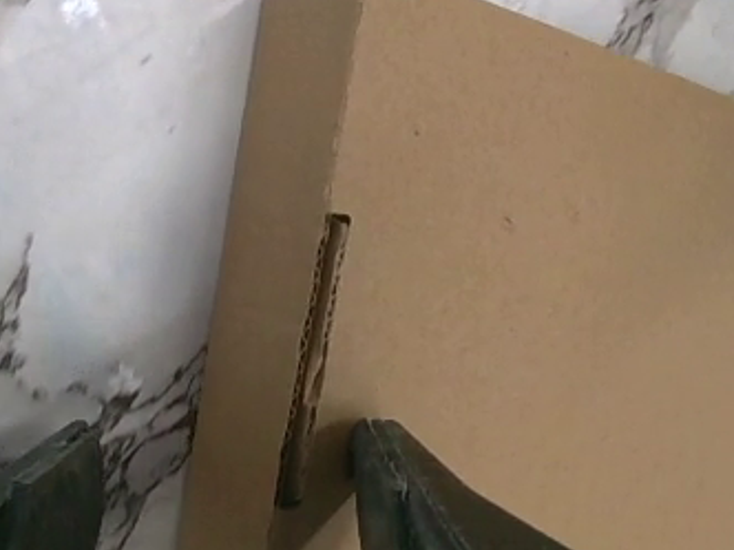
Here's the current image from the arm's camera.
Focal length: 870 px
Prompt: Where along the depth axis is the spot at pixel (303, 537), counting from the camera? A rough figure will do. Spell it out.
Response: fourteen centimetres

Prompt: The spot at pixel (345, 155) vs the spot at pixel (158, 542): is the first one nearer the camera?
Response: yes

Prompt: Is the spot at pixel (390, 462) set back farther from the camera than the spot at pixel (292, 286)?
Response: no

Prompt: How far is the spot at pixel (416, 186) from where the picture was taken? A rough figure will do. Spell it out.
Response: fifteen centimetres

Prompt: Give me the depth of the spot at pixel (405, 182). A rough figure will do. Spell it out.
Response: fifteen centimetres

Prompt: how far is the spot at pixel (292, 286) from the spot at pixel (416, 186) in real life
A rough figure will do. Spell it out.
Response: three centimetres

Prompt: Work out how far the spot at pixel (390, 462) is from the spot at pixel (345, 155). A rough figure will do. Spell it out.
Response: five centimetres

